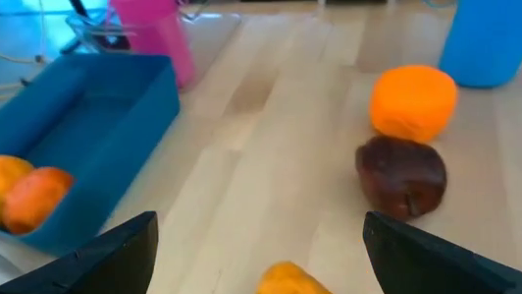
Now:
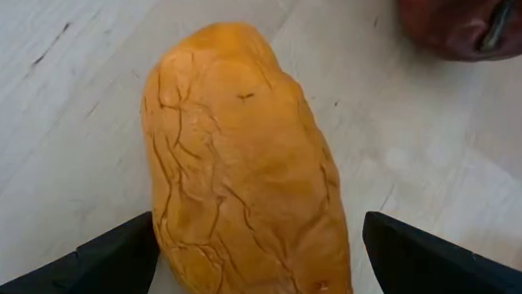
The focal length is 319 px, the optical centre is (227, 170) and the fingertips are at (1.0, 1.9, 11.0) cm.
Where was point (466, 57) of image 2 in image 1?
[408, 218]
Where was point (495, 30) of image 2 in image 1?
[413, 207]
